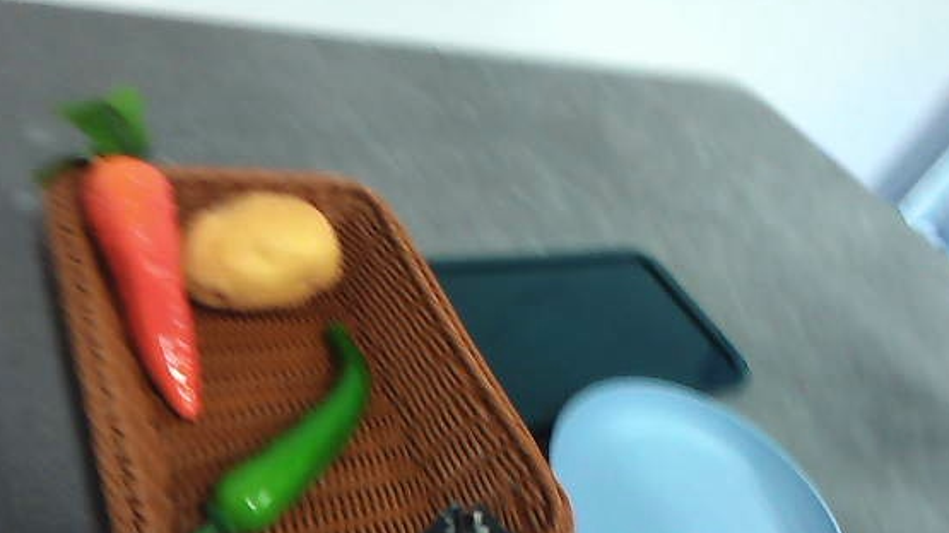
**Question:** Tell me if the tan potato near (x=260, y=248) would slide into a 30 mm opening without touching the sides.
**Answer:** no

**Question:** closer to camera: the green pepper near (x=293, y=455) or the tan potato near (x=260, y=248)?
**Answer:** the green pepper

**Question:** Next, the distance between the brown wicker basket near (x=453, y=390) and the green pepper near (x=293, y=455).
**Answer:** 98 mm

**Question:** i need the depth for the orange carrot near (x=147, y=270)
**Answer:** 387 mm

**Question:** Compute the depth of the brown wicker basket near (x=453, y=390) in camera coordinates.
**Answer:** 422 mm

